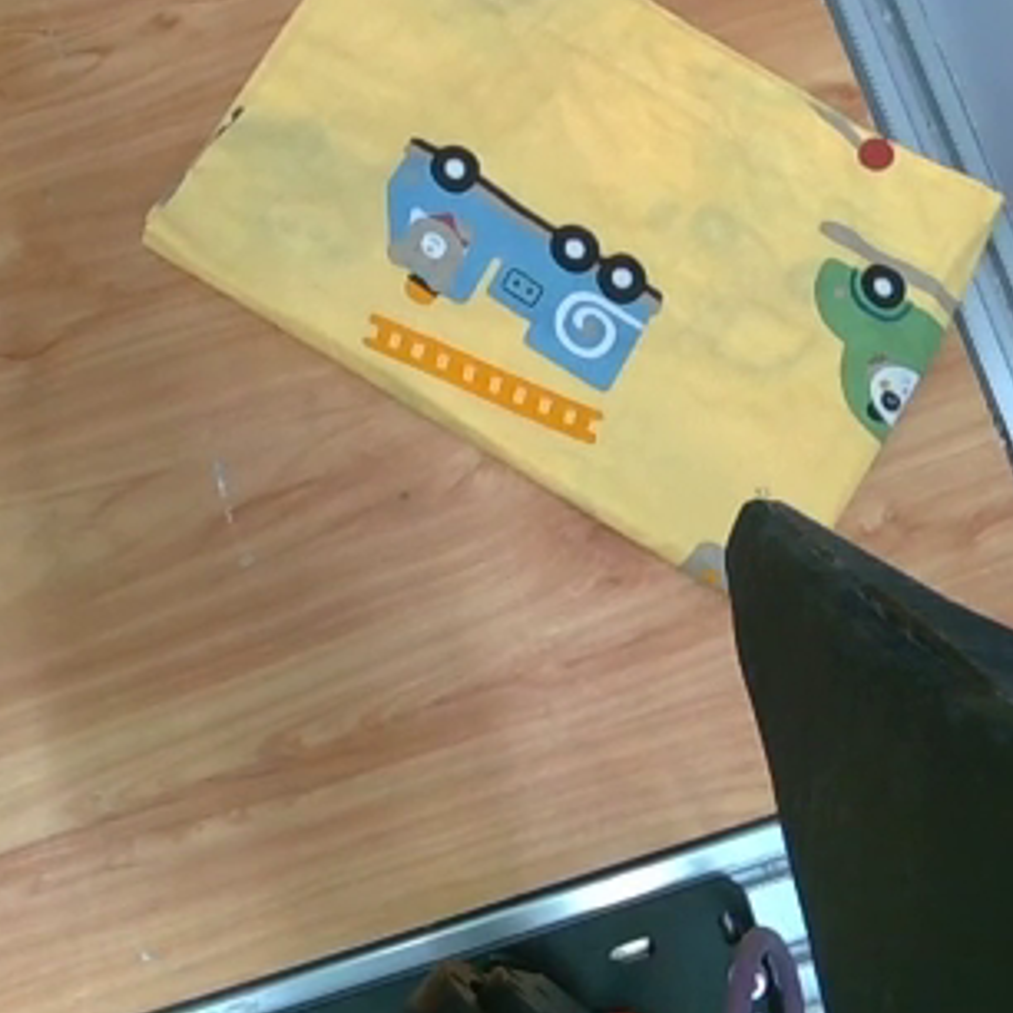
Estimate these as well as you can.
Operator: width of the yellow cartoon-truck cloth at pixel 614,253? Round it. Tell me briefly.
Robot: About 19 cm, judging by the image.
Operator: For this image, determine the depth of the yellow cartoon-truck cloth at pixel 614,253. Round it. Tell me briefly.
Robot: Roughly 49 cm.
Operator: Please, the length of the yellow cartoon-truck cloth at pixel 614,253? Round it. Tell me briefly.
Robot: 28 cm or so.
